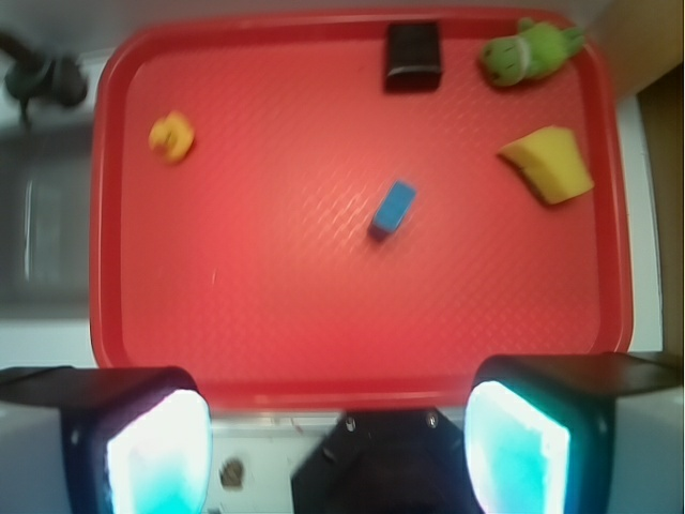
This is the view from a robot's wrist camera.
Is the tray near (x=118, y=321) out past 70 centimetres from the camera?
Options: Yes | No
No

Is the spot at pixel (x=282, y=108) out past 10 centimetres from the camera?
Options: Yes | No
Yes

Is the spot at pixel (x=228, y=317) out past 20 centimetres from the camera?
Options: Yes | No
Yes

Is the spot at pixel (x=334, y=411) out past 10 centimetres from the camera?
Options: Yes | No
Yes

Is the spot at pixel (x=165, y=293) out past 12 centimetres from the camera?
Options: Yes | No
Yes

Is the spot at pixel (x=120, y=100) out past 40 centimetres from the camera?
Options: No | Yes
No

